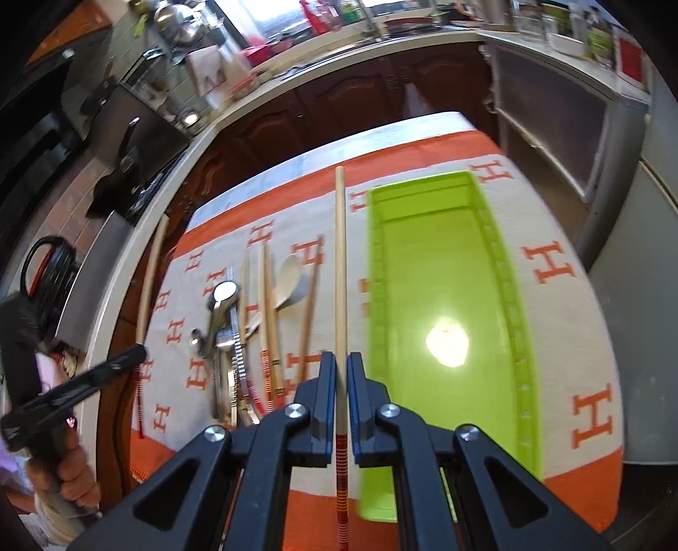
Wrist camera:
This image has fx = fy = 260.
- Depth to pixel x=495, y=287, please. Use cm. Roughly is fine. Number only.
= 20
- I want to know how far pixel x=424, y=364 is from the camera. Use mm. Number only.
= 201
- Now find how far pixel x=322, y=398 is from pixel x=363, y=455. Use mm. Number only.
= 28
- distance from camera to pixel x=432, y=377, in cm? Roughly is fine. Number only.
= 19
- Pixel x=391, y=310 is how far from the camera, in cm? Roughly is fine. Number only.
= 24
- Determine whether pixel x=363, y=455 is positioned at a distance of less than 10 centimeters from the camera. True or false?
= True.
